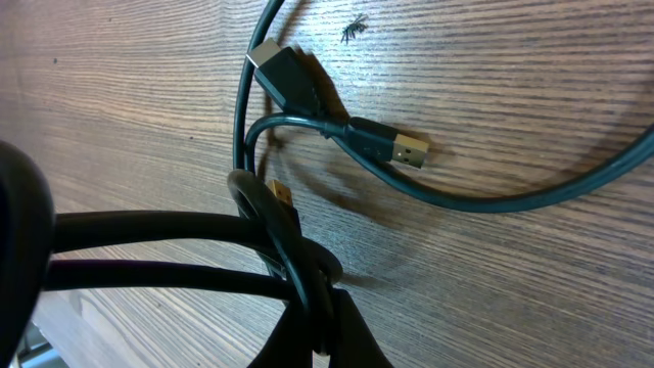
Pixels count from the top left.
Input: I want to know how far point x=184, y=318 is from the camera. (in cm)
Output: 26.6cm
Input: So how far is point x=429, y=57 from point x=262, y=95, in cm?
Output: 8.7cm
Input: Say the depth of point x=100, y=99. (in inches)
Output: 10.9in
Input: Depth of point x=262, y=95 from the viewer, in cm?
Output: 17.1cm
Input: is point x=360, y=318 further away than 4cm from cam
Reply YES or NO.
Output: YES
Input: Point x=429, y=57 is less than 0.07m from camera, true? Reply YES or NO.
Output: NO
